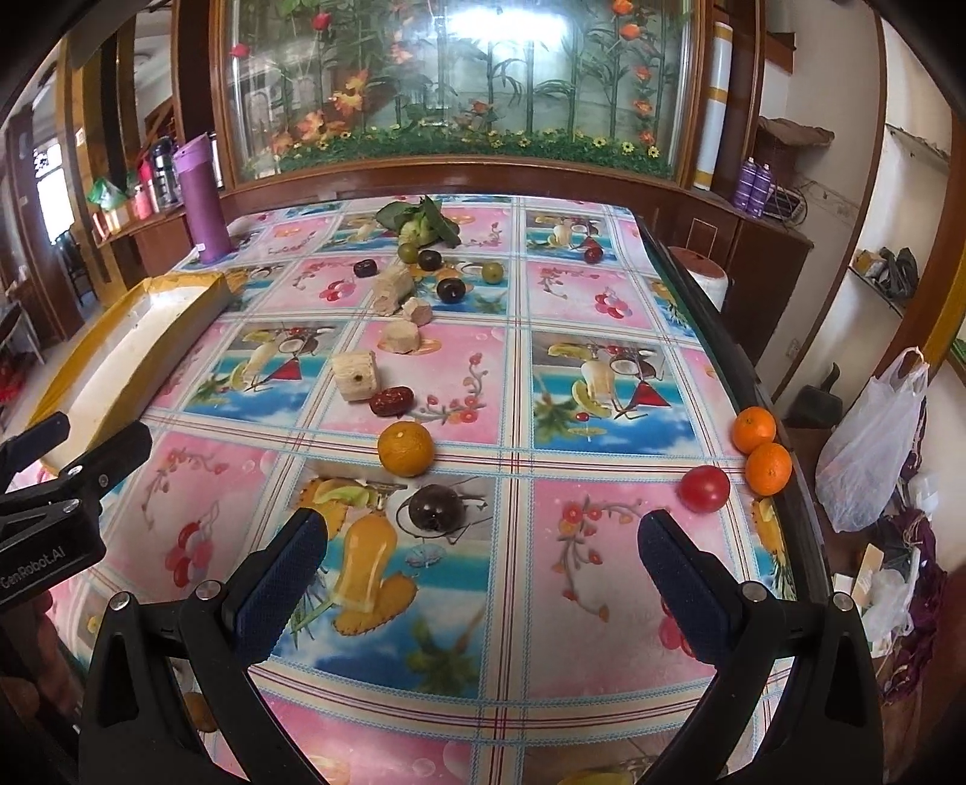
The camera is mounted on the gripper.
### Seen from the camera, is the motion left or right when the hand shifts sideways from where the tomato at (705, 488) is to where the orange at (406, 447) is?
Left

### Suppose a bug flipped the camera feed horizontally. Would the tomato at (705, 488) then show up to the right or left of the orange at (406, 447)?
Left

